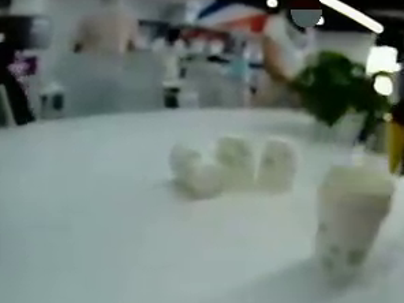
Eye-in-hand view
Depth comparison of the white table @ x=104, y=262 and the spot at pixel x=73, y=114: the farther is the spot at pixel x=73, y=114.
Between the white table @ x=104, y=262 and the spot at pixel x=73, y=114, the distance is 0.94 metres.
Of the pair the spot at pixel x=138, y=141 and the spot at pixel x=312, y=217, the one farther out is the spot at pixel x=138, y=141.
A straight line from the spot at pixel x=206, y=46 to the spot at pixel x=138, y=141 would be 4.95 metres long.
Taking the spot at pixel x=194, y=85 as the reference, the spot at pixel x=337, y=25 is farther away by 2.63 metres.
